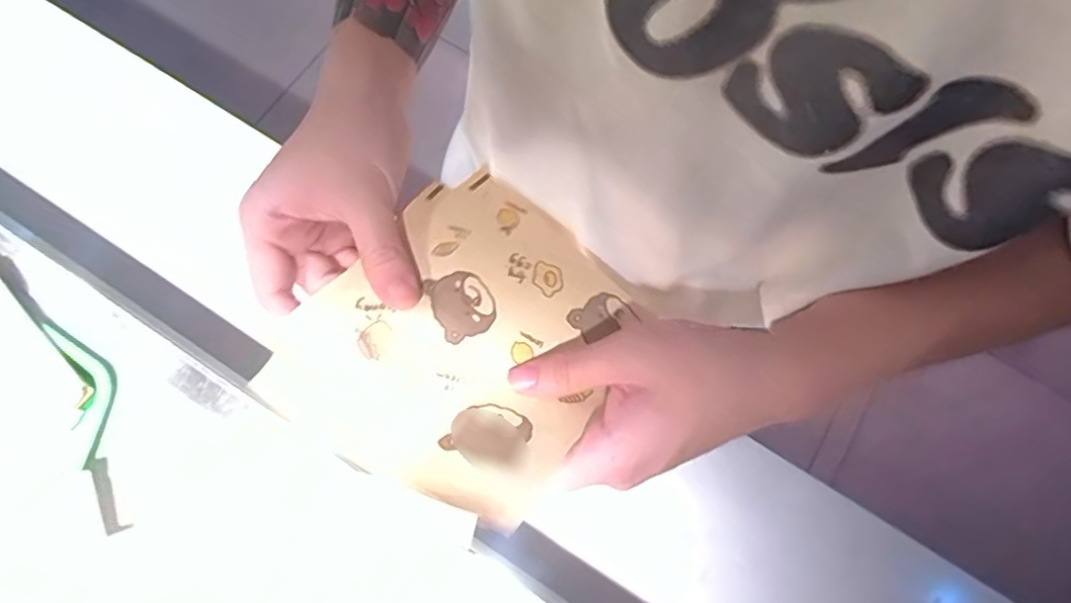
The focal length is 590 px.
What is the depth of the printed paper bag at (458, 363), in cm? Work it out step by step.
Edge pixels: (326, 285), (542, 498)
Real size ≈ 14.1 cm
Size in the image = √((542 − 326)² + (498 − 285)²) = 303 px
Distance = focal length × real size ÷ size in the image = 590 × 14.1 ÷ 303 = 27.5 cm
